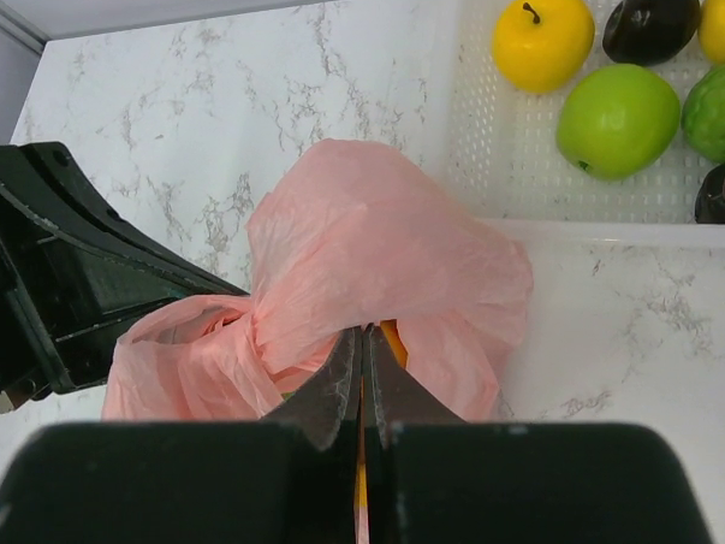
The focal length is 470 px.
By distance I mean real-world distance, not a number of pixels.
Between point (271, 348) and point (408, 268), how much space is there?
0.053 metres

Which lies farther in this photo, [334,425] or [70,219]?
[70,219]

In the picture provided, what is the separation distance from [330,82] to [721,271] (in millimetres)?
404

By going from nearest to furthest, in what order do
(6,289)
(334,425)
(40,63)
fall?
(334,425) < (6,289) < (40,63)

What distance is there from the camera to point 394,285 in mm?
157

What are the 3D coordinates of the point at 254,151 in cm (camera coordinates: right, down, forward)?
(-12.0, -13.4, 52.4)

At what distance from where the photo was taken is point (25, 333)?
0.186 m

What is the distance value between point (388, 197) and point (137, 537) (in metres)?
0.143

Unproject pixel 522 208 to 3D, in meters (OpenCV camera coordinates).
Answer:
(0.137, -0.054, 0.401)

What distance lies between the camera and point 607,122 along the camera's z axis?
31.8 centimetres

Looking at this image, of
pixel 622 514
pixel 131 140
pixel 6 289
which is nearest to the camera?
pixel 622 514

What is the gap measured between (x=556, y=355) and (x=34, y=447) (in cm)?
37.6

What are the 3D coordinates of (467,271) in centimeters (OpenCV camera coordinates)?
(3.9, 0.0, 17.7)

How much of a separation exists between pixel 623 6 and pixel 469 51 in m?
0.119

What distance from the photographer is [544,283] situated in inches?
14.97

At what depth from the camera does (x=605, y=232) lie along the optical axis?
275mm

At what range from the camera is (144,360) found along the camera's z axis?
16.2 cm

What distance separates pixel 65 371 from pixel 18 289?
0.120 feet

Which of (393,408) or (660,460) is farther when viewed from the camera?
(393,408)

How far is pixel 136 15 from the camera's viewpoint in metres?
0.654

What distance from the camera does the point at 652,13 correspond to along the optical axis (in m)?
0.341

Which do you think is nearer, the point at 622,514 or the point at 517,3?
the point at 622,514

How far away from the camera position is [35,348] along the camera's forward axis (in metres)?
0.187
